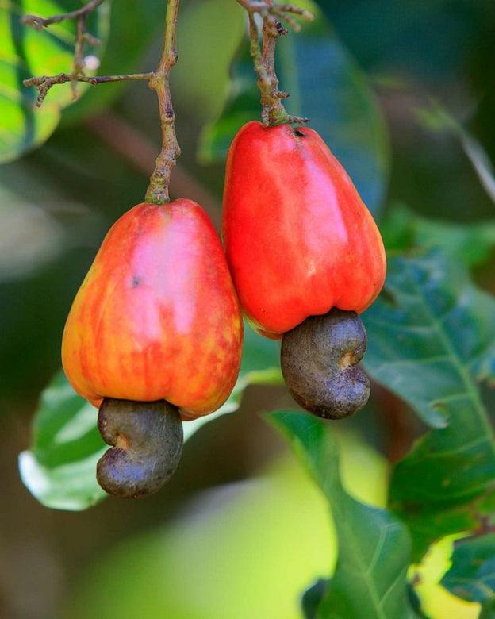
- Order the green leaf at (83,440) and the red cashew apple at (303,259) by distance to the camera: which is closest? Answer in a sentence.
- Depth-wise, of the green leaf at (83,440) and the red cashew apple at (303,259), the nearer is the red cashew apple.
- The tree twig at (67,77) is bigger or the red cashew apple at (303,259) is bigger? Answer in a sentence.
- Setting the tree twig at (67,77) against the red cashew apple at (303,259), the bigger one is the red cashew apple.
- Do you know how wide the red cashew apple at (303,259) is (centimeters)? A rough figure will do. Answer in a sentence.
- To fit around the red cashew apple at (303,259), the fingers should spread 5 centimetres.
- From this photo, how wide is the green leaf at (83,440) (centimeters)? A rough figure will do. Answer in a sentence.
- To grasp the green leaf at (83,440), the gripper must open about 6 centimetres.
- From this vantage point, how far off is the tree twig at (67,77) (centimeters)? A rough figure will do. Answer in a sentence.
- The scene depth at the tree twig at (67,77) is 40 centimetres.
